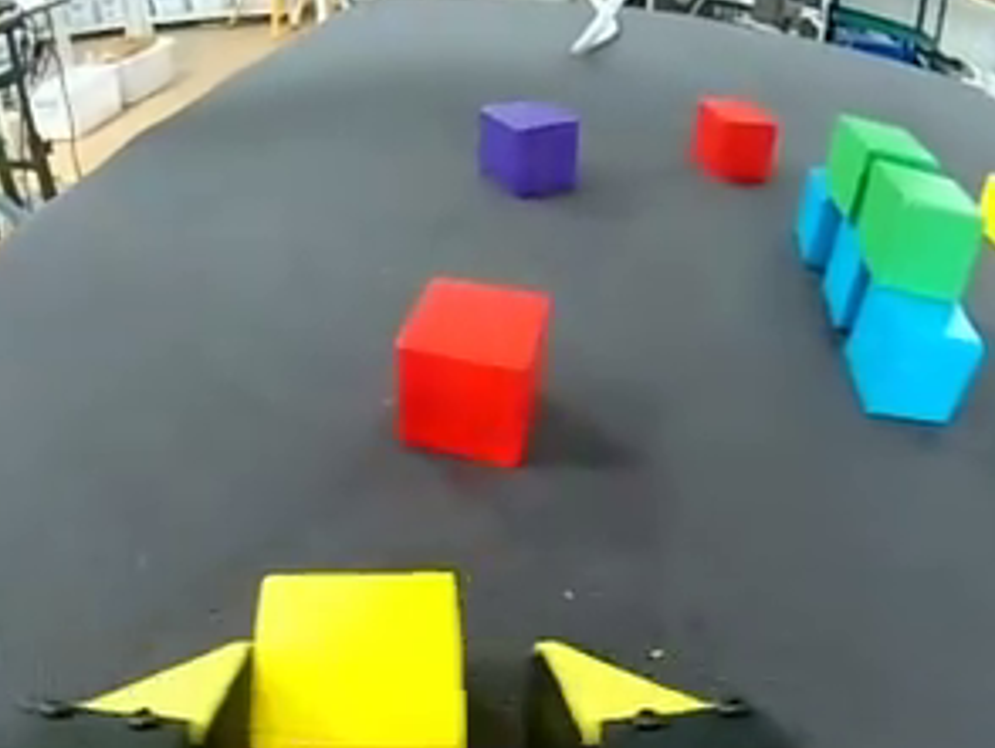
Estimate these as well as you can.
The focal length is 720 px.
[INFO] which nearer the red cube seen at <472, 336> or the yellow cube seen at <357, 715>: The yellow cube.
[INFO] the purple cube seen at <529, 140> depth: 26.4 cm.
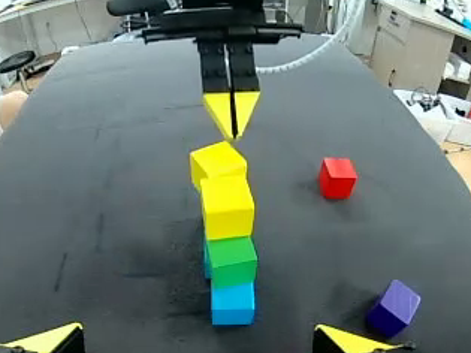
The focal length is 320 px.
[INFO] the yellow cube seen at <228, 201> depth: 19.5 cm.
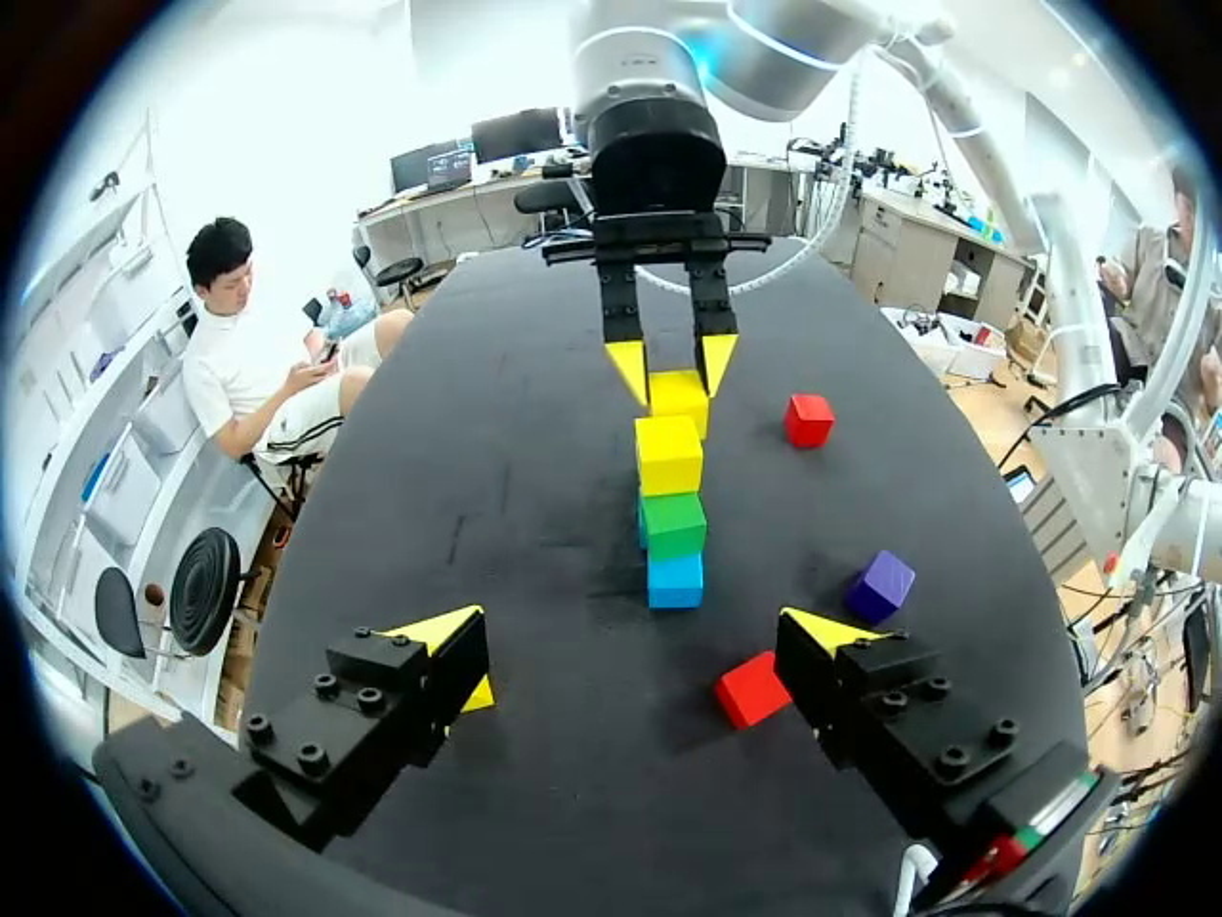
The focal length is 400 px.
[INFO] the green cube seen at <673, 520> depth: 20.1 cm.
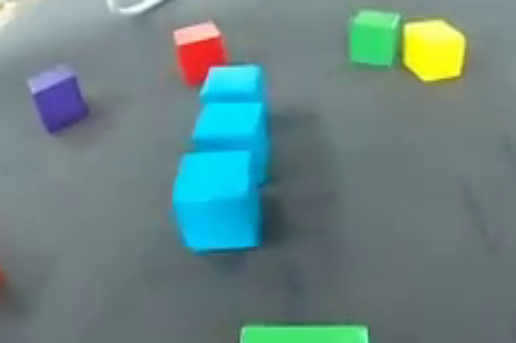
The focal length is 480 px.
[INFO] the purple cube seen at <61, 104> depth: 27.1 cm.
